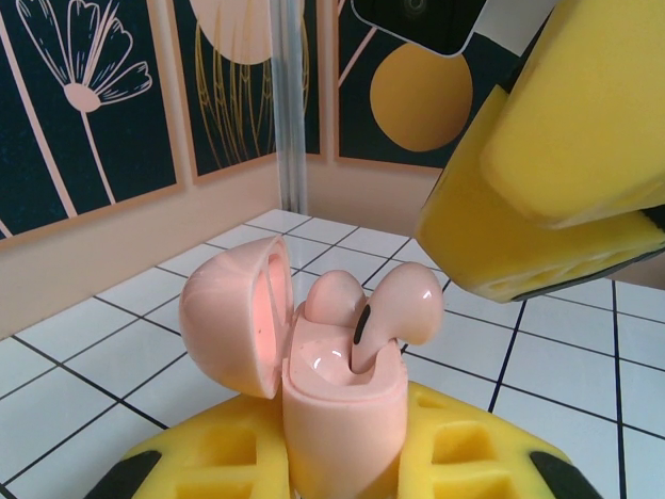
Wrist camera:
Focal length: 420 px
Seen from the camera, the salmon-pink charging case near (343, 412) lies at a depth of 6 cm.
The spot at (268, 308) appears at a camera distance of 8 cm.
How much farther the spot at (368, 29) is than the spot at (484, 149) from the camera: 64 cm.
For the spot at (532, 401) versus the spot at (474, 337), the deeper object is the spot at (474, 337).
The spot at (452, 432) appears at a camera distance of 7 cm.
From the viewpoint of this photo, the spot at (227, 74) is 69 cm away.
